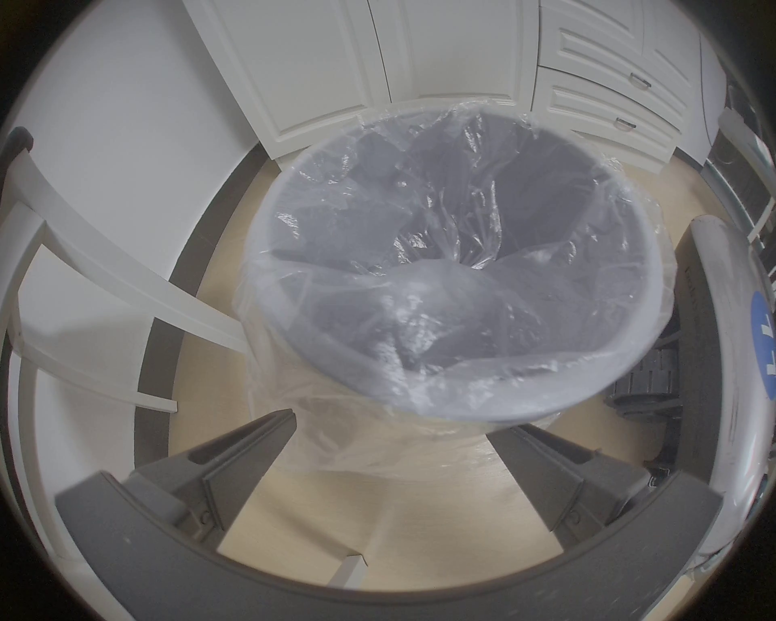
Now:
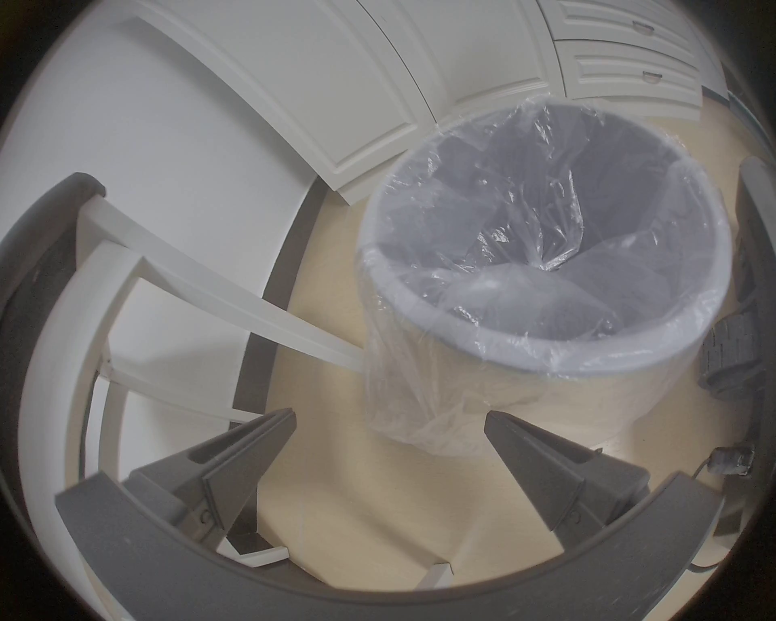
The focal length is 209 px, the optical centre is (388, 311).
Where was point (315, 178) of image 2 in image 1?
[256, 144]
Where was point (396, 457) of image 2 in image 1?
[301, 450]
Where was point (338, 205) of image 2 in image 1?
[273, 176]
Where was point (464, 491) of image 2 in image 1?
[367, 485]
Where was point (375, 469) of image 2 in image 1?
[281, 461]
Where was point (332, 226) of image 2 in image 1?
[262, 198]
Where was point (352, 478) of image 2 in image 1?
hidden
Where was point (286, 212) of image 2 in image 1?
[217, 174]
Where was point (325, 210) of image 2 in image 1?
[260, 179]
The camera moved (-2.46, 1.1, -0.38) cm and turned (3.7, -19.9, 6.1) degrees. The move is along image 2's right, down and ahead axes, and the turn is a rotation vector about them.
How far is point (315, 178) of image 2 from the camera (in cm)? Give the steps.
Same point in image 1: (256, 144)
Lens distortion: too large to triangulate
Depth by eye ≈ 91.5 cm
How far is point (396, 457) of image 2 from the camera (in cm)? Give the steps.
Same point in image 1: (301, 450)
Lens distortion: too large to triangulate
Depth by eye ≈ 27.4 cm
